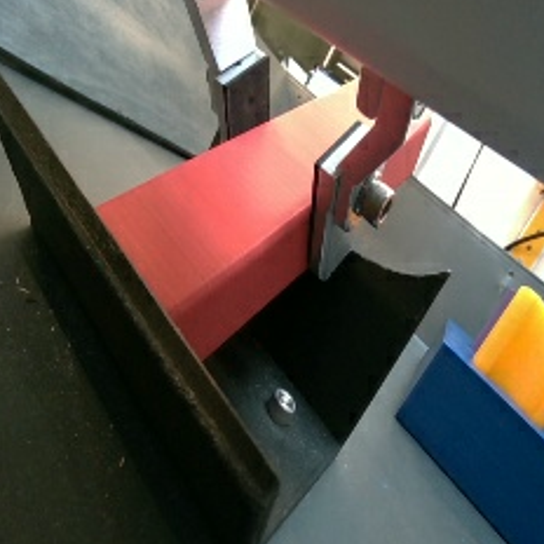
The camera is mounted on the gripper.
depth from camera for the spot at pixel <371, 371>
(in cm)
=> 14.6
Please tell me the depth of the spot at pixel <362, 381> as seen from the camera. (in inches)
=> 5.8
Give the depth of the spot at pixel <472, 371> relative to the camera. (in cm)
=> 22.2
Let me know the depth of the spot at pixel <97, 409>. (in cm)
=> 9.6
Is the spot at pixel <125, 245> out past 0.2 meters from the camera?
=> no
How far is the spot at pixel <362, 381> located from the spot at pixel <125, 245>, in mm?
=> 99
